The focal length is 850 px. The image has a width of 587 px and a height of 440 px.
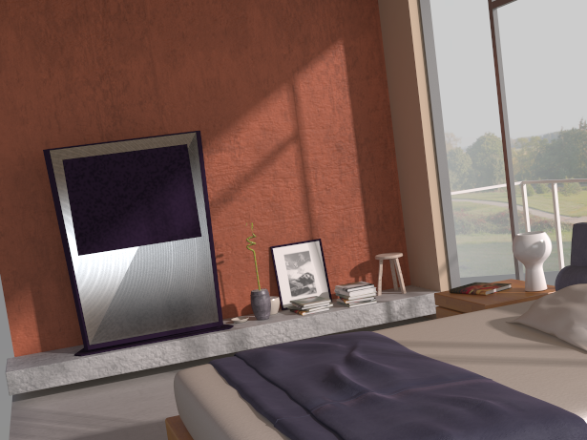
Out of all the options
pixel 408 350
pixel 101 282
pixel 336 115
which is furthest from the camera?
pixel 336 115

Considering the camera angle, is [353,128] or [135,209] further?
[353,128]

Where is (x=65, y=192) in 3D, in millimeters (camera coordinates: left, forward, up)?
(1723, 6357, 209)

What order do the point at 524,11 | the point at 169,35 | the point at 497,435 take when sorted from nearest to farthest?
the point at 497,435, the point at 169,35, the point at 524,11

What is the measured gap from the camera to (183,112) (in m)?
7.03

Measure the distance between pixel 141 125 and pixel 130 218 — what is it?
873 mm

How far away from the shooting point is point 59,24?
6719 mm

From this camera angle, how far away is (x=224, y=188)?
7148 mm

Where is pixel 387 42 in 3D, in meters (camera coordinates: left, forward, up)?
(-0.81, 7.46, 1.53)

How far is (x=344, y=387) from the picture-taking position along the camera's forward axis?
323cm

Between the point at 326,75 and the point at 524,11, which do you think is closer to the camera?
the point at 326,75

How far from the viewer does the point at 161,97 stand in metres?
6.97

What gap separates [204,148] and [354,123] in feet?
4.45

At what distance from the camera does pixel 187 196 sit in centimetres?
663

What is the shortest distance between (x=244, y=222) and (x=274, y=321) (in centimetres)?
94

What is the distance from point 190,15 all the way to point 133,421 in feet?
11.2

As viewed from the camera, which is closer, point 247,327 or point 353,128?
point 247,327

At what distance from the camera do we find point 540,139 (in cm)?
2301

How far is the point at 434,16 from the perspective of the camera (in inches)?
934

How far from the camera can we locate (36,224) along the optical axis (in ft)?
22.0

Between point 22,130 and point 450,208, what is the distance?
3528 millimetres

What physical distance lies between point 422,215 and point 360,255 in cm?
67

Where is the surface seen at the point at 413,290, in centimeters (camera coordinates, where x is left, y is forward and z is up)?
(-104, 737, -61)
